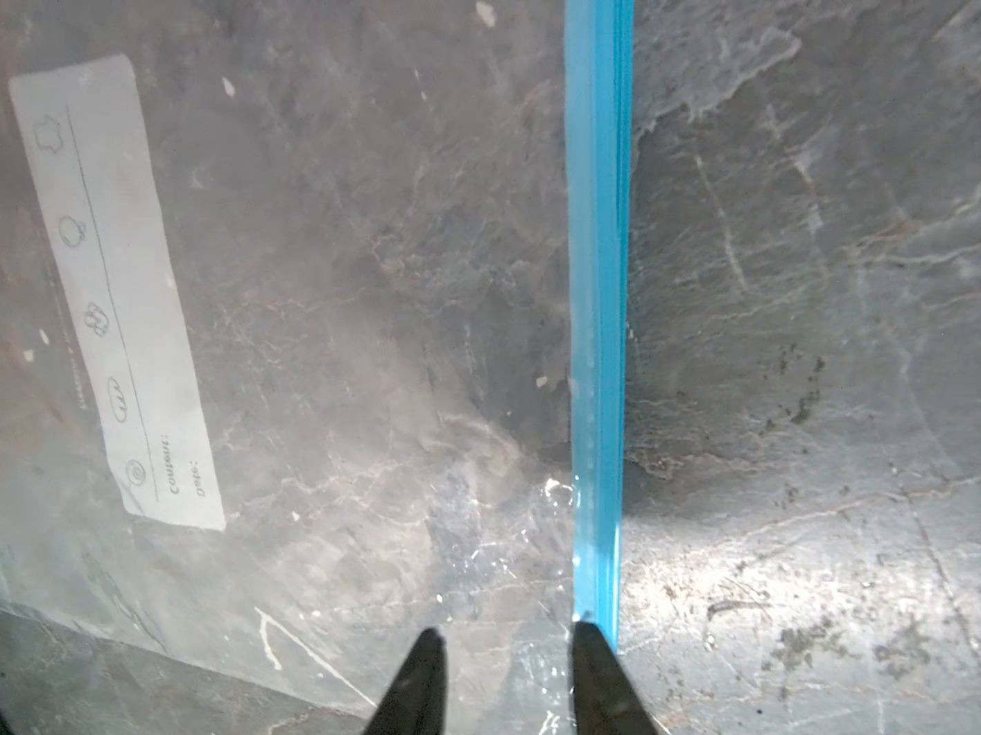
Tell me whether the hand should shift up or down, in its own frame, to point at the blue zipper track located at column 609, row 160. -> up
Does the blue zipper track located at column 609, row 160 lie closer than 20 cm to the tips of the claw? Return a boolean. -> true
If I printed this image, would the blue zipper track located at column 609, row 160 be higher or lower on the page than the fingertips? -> higher
